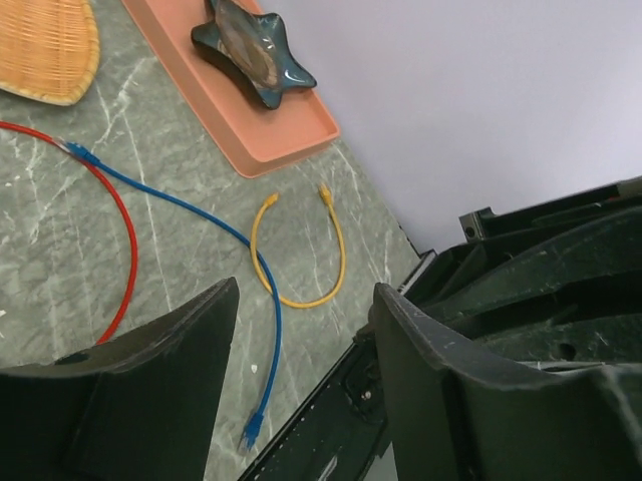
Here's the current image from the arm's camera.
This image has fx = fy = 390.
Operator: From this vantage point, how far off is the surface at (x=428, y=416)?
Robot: 0.074 meters.
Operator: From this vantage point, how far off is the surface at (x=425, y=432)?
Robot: 0.077 meters.
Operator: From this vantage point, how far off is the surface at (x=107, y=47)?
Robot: 0.487 meters.
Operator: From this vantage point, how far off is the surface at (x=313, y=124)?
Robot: 0.680 meters.
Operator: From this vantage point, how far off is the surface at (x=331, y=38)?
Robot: 0.732 meters.
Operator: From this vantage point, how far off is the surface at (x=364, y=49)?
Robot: 0.709 meters.
